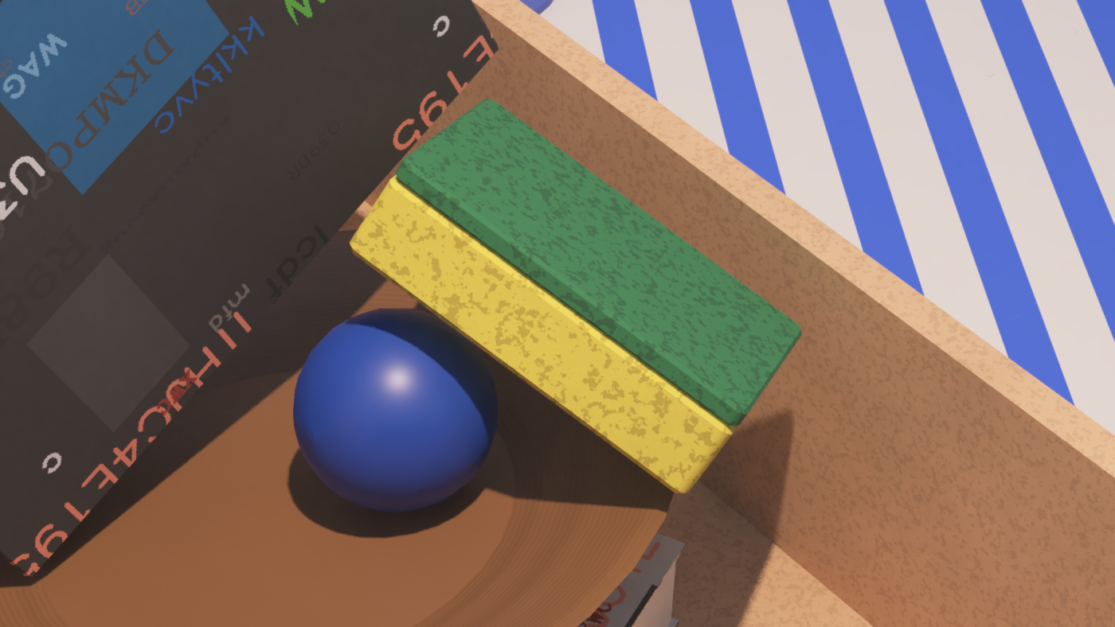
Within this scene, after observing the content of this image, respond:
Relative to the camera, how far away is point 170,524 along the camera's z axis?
0.787 meters

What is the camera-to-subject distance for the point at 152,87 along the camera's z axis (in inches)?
27.96

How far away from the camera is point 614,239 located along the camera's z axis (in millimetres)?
753

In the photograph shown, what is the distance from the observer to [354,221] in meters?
0.961

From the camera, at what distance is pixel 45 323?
2.373 feet

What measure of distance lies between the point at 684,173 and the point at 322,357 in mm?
125

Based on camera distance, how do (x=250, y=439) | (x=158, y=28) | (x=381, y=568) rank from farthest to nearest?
(x=250, y=439) → (x=381, y=568) → (x=158, y=28)

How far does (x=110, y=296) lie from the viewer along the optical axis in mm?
736

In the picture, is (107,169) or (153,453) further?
(153,453)

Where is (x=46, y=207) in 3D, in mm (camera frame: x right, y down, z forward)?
(-129, -27, 703)

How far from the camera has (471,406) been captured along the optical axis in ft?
2.462

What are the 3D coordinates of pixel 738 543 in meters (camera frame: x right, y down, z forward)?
(0.055, 0.070, 0.851)

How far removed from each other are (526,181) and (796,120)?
0.284 metres

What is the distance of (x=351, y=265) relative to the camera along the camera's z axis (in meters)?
0.858

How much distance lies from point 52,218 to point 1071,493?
271 mm

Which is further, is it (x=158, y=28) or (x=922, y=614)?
(x=922, y=614)

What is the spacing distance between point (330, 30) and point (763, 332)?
5.61 inches
